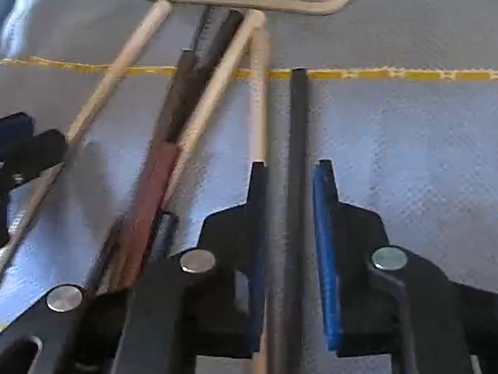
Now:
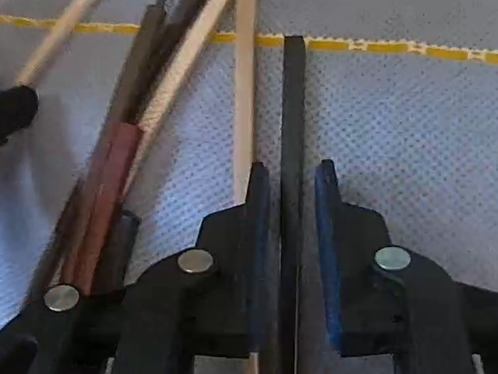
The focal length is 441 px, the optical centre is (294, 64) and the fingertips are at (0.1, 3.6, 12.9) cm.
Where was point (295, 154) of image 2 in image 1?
[299, 167]
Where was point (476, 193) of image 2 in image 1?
[455, 193]
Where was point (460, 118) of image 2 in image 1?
[438, 130]
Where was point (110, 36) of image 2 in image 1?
[154, 77]
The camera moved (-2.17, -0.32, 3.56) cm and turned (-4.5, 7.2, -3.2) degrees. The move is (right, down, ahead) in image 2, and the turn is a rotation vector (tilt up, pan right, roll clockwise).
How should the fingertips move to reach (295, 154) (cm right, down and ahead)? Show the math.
Match in image 1: (299, 167)
Lens distortion: small
With the camera's turn undone = (299, 167) rotated by (4.5, -7.2, 3.2) degrees = (239, 130)
Disparity in x = 239 − 295 = -56 px
Pixels from centre = 239 − 294 = -55 px
Depth = (focal length × move right − pixels from centre × move ahead) / disparity = (441 × (-2.17) − (-55) × 3.56) / (-56) = (-956.97 − (-195.8)) / (-56) = -761.17 / (-56) = 13.6 cm
Right of the camera = (x − centre x) × depth / focal length = (295 − 294) × 13.6 / 441 = 0.0 cm
Down from the camera = (y − centre y) × depth / focal length = (154 − 64) × 13.6 / 441 = 2.8 cm
From the fingertips = (right, down, depth) − fingertips = (0.0, 2.8, 13.6) − (0.1, 3.6, 12.9) = (-0.1, -0.8, 0.7) cm
Would closing now pinch that exact spot? maybe
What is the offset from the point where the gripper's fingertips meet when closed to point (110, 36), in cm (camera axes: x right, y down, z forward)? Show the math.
Match in image 1: (154, 77)
Lens distortion: too large to triangulate
Depth ≈ 17.0 cm
Right of the camera ≈ -7.5 cm
Down from the camera ≈ -1.2 cm
From the fingertips = (right, down, depth) − fingertips = (-7.5, -1.2, 17.0) − (0.1, 3.6, 12.9) = (-7.6, -4.8, 4.1) cm
Would closing now pinch that exact spot? no
